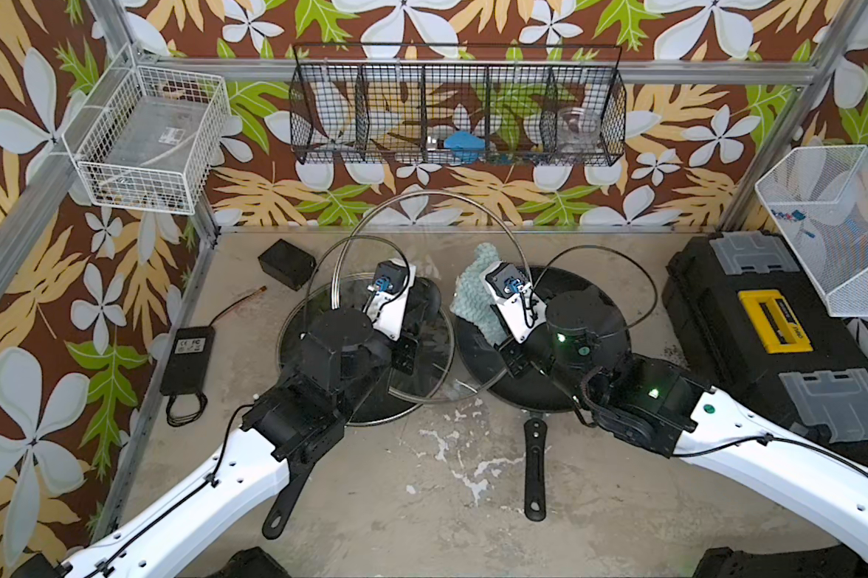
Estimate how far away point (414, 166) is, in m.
1.147
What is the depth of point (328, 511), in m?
0.865
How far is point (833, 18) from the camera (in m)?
0.899
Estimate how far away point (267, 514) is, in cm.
74.4
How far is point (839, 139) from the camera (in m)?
0.916
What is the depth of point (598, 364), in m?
0.524
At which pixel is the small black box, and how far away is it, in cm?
(293, 269), 110.0 cm
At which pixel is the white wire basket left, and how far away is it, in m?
(149, 138), 0.871 m
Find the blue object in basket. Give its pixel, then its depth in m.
(466, 145), 0.952 m
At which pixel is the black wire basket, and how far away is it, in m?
(466, 106), 1.020 m
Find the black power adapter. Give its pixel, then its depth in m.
(189, 362), 1.001 m
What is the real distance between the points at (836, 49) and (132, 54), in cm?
118.0
